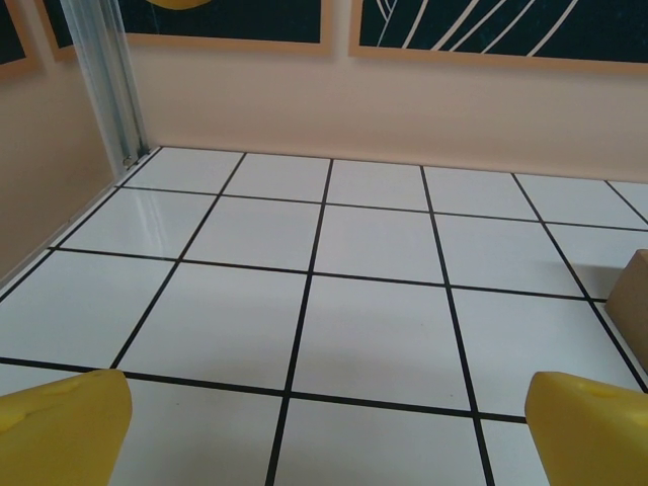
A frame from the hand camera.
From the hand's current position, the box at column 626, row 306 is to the right.
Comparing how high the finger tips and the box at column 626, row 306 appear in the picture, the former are lower.
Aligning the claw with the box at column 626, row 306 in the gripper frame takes 19.3 cm right and 7.6 cm down.
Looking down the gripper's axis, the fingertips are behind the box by 14.3 cm.
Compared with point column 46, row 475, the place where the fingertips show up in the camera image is higher.
